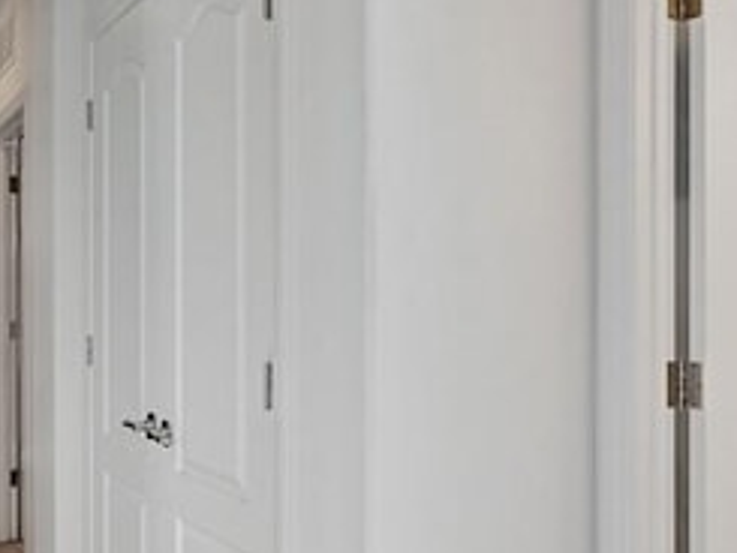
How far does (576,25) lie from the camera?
5.38 ft

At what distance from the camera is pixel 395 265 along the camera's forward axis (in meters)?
1.40

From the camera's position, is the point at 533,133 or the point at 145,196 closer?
the point at 533,133

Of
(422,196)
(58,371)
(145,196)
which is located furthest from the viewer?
(58,371)

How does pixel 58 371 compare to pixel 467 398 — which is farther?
pixel 58 371

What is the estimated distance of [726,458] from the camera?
167 cm

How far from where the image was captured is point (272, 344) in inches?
66.0

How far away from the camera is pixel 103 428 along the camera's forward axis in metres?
2.60

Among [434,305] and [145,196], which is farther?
[145,196]

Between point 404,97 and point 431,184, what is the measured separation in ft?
0.49

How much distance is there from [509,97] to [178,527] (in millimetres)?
1268

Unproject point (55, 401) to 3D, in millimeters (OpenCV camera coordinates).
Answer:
(-1012, 405, 2775)

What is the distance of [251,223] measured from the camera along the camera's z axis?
5.75ft

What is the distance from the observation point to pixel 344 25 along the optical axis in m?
1.45

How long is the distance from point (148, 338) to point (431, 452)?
1057mm

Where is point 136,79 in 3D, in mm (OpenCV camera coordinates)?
(-628, -532, 2348)

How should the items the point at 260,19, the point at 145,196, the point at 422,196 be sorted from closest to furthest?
1. the point at 422,196
2. the point at 260,19
3. the point at 145,196

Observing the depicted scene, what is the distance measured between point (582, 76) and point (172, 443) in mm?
1250

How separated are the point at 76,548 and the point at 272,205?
1675 millimetres

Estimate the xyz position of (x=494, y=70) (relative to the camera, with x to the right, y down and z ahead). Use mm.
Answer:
(221, -360, 1528)

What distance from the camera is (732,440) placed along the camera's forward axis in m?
1.67

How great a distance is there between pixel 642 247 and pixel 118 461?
1.61 meters

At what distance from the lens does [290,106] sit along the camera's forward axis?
158cm
